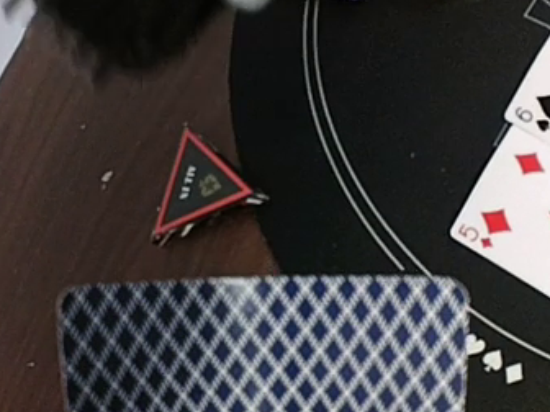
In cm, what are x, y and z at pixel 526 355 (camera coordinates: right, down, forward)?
(10.4, 6.1, 20.6)

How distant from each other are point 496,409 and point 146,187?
219 millimetres

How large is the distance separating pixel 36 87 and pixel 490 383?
1.187 feet

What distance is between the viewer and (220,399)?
0.067 meters

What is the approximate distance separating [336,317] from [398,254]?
17.9 centimetres

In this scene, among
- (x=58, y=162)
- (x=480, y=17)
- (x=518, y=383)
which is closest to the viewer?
(x=518, y=383)

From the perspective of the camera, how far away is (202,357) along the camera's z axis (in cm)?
6.8

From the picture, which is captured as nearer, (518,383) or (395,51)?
(518,383)

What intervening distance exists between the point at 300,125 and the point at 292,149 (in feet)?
0.045

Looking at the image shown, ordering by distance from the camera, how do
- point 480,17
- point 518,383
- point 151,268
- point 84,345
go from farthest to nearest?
point 151,268 > point 480,17 > point 518,383 > point 84,345

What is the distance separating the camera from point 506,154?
23.3 centimetres

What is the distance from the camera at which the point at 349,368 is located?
68 mm

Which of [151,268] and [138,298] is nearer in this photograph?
[138,298]

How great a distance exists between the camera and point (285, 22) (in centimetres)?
30.3

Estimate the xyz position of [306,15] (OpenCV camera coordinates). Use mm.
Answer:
(18, -108, 299)

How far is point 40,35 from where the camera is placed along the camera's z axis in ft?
1.339

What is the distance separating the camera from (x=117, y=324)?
6.9 cm

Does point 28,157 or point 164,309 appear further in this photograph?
point 28,157

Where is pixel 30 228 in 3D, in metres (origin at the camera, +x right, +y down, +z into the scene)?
(-0.163, 0.014, 0.344)

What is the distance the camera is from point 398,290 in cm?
7.0

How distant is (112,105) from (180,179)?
9.3cm

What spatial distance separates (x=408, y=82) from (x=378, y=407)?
21.9 cm

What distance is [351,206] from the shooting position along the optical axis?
0.256m
